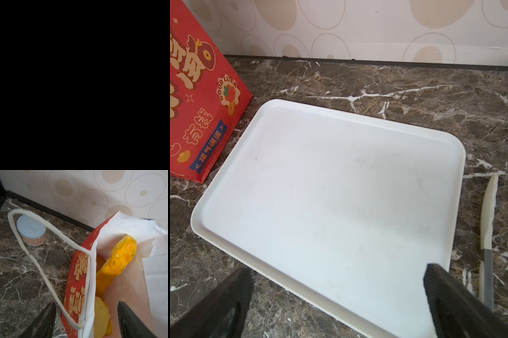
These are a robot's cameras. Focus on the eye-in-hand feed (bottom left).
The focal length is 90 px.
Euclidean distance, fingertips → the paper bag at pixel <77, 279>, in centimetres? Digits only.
10.9

